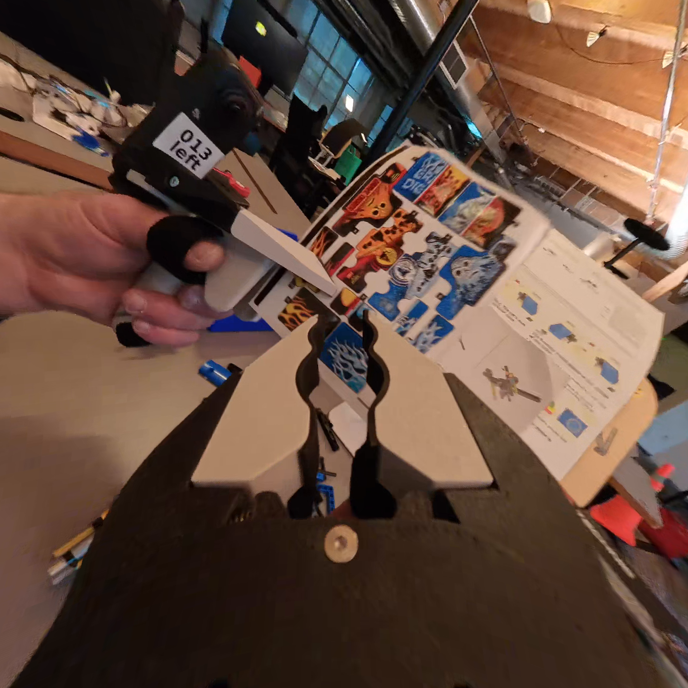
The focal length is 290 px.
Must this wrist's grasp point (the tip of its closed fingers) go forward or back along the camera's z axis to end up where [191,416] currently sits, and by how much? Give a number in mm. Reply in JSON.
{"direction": "back", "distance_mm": 74}

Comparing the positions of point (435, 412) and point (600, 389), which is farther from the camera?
point (600, 389)

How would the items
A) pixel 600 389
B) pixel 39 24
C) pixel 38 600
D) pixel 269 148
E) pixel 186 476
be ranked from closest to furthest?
pixel 186 476 < pixel 38 600 < pixel 600 389 < pixel 39 24 < pixel 269 148

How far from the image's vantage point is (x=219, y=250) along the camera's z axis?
0.537 feet

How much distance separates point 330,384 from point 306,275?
61mm

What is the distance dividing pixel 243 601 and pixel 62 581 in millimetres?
268

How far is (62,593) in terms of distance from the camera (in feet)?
0.642

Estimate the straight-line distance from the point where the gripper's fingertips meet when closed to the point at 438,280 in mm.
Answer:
51

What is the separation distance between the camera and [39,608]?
0.187 meters

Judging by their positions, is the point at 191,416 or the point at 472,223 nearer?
the point at 191,416

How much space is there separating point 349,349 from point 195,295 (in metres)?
0.112

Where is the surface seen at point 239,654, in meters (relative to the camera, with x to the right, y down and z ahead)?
(-0.014, 0.041, 0.038)

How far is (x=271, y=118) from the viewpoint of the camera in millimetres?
3642

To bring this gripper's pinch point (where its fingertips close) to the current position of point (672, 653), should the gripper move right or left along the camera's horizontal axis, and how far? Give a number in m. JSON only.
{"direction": "right", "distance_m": 0.236}

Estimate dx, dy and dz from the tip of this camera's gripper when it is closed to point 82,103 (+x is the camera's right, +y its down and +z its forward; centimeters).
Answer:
(-51.1, -45.4, 41.1)

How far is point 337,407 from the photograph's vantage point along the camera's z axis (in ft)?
1.566

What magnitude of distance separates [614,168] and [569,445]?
7.041 m

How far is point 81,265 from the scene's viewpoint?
0.579 ft

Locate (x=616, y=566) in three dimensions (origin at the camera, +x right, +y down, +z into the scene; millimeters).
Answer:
(233, 190, 247)

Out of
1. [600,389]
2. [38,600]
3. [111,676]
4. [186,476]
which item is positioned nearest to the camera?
[111,676]

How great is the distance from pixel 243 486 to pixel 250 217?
5.36 inches

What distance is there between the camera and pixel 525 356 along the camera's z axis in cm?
38.9

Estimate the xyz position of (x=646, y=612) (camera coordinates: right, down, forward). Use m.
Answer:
(0.236, 0.210, 0.226)

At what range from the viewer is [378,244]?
0.160 meters

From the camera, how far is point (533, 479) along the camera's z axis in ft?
0.209

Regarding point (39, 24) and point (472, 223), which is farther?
point (39, 24)

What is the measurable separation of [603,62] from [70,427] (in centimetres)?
574.8
